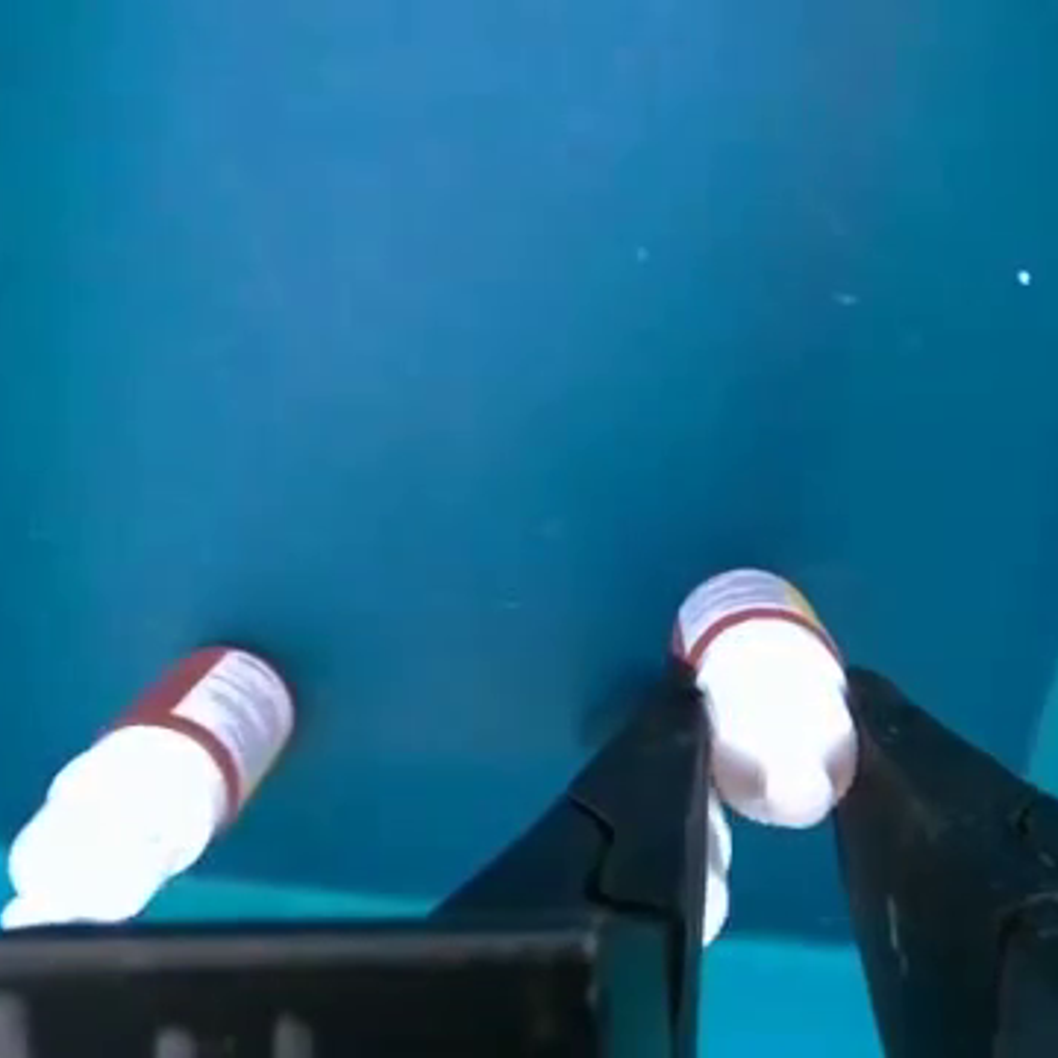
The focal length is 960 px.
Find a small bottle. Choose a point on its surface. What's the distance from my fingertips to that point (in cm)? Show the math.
Where the fingertips would meet: pixel (757, 705), depth: about 11.0 cm
Small bottle: pixel (163, 780), depth: about 10.8 cm
Ahead = object depth - fingertip depth = 10.8 - 11.0 = -0.2 cm
Right of the fingertips: about -6.8 cm
Down from the fingertips: about 0.9 cm
Total distance = sqrt(ahead^2 + right^2 + down^2) = sqrt((-0.2)^2 + (-6.8)^2 + 0.9^2) = 6.9 cm
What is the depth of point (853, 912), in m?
0.091
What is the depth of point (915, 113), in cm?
11.7
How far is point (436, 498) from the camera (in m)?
0.128
